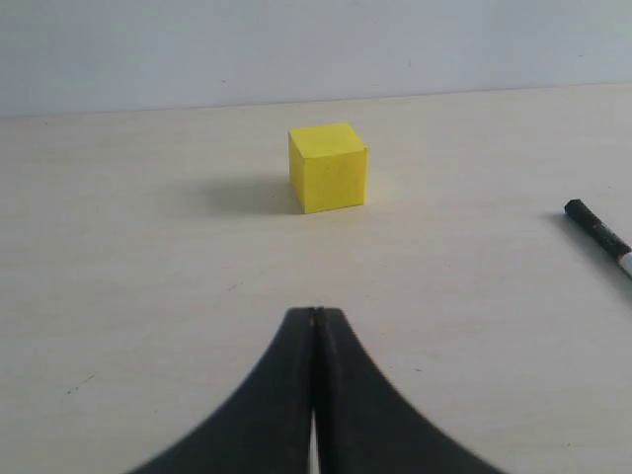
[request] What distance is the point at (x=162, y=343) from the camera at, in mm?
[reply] The camera is 333 mm from the point at (x=162, y=343).
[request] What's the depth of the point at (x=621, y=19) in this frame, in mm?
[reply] Close to 619 mm.
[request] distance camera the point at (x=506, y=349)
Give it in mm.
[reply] I'd estimate 321 mm.
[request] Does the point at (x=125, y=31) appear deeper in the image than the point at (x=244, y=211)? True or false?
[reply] True.
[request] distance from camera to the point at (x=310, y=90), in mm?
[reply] Close to 651 mm.
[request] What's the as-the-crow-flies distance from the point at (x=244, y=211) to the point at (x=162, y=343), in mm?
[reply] About 157 mm.
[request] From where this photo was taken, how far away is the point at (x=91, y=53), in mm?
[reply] 601 mm.
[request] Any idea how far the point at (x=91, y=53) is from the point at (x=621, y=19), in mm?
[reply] It's about 663 mm.
